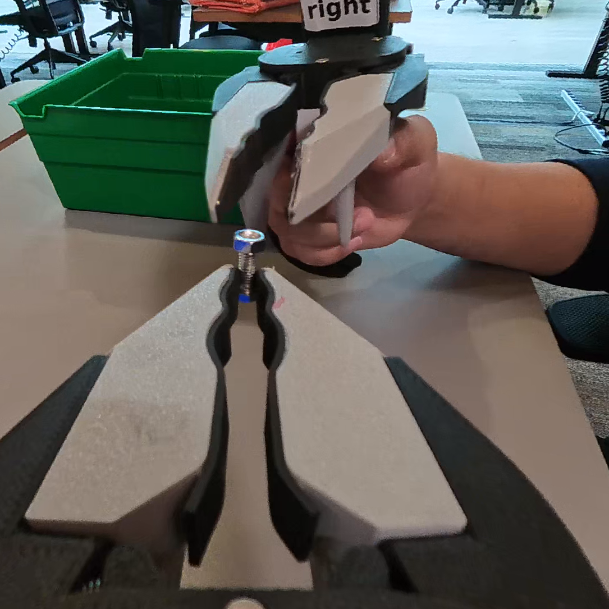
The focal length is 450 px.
Question: What's the depth to the surface at <252, 155>?
Answer: about 16.8 cm

Question: What's the distance from my viewpoint to the surface at <577, 77>?
Answer: about 362.7 cm

Question: Does the surface at <377, 552> appear closer to the camera than the surface at <32, 161> in this picture? (Y/N)
Answer: Y

Question: Work out how far the surface at <535, 320> is from the camera's viewpoint.
Answer: about 33.3 cm

Question: please estimate depth for the surface at <109, 263>
Answer: about 35.9 cm

Question: Checking: how far is the surface at <429, 42> from my camera right now?
Answer: about 443.1 cm

Question: I'd like to know the distance between the surface at <535, 320> and the surface at <377, 552>.
Answer: about 30.9 cm

